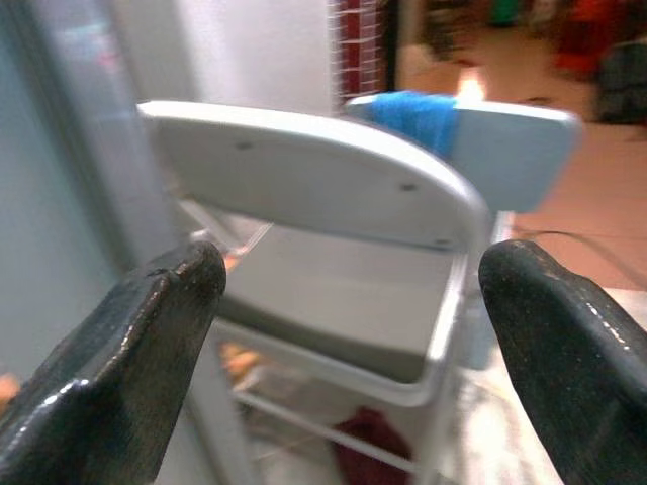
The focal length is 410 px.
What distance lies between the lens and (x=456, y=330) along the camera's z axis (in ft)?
1.768

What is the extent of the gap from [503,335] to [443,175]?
0.729 ft

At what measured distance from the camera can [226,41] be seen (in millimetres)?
849

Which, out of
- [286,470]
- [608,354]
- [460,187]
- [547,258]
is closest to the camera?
[608,354]

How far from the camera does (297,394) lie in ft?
3.081

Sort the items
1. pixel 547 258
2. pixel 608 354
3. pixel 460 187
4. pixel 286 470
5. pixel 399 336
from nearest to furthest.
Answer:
pixel 608 354
pixel 547 258
pixel 460 187
pixel 399 336
pixel 286 470

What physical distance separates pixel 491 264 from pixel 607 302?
29 millimetres

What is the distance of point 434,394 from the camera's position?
1.679 ft

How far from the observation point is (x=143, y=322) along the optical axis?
6.5cm

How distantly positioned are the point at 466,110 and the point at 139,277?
2.012ft

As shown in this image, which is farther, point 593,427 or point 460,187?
point 460,187

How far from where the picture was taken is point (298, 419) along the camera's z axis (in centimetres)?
73.2

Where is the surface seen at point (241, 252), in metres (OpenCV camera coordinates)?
(-0.139, 0.024, 0.704)

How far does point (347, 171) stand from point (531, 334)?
0.254m

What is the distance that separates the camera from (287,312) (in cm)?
61.0

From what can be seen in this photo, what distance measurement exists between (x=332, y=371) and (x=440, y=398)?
0.467 ft

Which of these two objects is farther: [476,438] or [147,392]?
[476,438]

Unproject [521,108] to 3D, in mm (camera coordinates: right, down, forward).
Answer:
(288, -187, 586)

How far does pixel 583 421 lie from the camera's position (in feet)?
0.212

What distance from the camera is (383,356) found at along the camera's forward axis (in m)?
0.541

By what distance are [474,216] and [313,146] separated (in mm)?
135

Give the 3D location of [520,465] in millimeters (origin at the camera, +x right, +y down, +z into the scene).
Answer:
(390, 448, 797)

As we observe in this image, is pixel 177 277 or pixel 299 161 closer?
pixel 177 277
